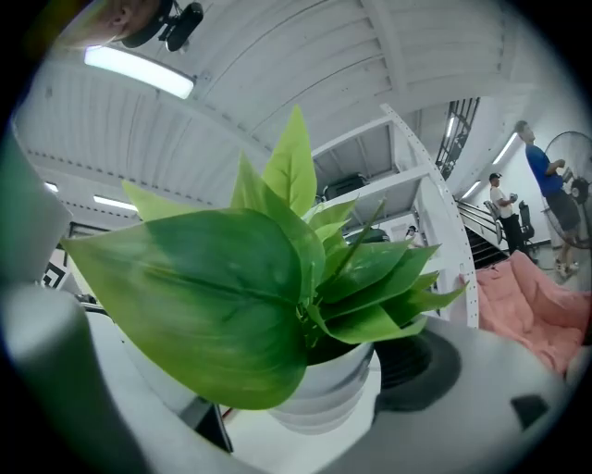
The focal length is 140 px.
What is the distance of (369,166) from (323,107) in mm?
1112

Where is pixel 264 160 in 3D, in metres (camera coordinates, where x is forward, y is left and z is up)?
(1.921, 0.522, 1.160)

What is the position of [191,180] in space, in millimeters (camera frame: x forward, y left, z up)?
(2191, 2045, 1105)

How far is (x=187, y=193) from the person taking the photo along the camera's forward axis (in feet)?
8.143

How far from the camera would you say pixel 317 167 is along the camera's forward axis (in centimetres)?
106.1

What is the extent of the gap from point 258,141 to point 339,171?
1.431 meters

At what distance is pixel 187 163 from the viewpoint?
1809 mm

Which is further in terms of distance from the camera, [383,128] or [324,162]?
[324,162]

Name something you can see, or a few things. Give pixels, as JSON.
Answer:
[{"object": "small white pot", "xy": [327, 389]}]

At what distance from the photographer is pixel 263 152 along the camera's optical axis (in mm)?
1848

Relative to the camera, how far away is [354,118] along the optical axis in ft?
4.813

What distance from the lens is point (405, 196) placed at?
30.85 inches

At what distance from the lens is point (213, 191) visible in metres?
2.645

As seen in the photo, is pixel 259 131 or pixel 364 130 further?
pixel 259 131

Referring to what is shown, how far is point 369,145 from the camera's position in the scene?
34.27 inches

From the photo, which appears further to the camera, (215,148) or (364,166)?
(215,148)

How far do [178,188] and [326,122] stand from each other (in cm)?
299.4

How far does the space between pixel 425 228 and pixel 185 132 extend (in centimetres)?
291.0
